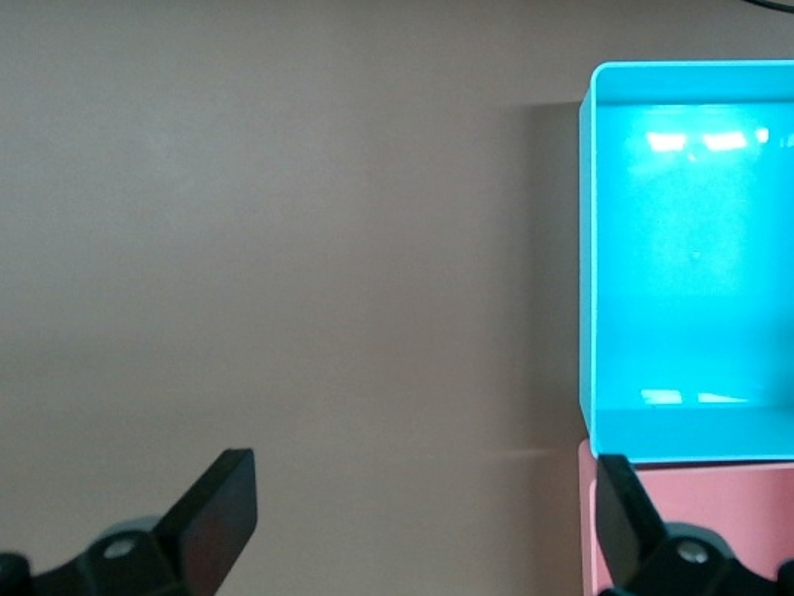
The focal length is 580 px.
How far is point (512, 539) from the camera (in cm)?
58.0
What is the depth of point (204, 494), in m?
0.125
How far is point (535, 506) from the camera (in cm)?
57.8
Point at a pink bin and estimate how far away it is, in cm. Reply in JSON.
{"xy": [776, 514], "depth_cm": 57.1}
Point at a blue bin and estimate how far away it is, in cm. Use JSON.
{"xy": [740, 177], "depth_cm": 55.5}
